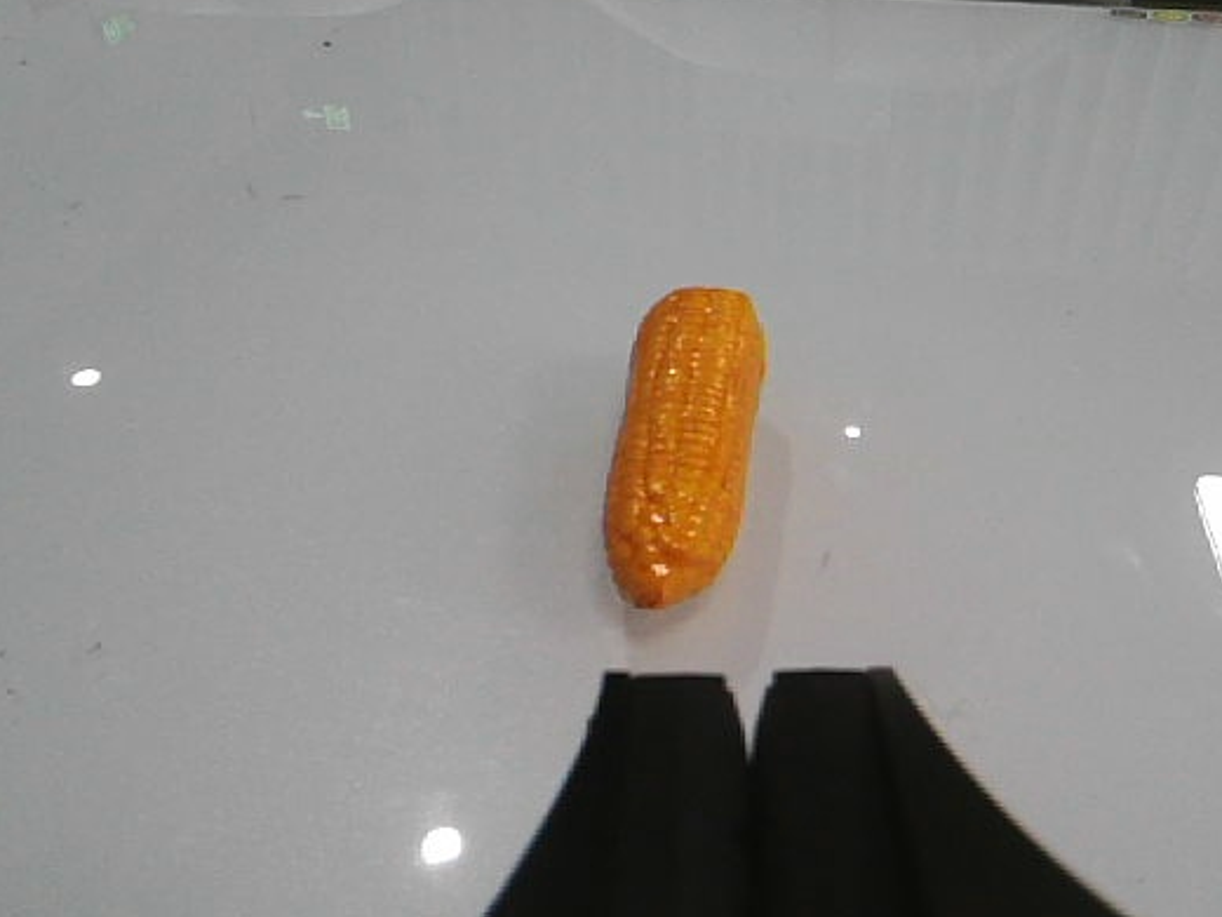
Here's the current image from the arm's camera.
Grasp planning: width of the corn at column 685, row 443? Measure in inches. 1.6 inches
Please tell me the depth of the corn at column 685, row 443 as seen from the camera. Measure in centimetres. 32.9 centimetres
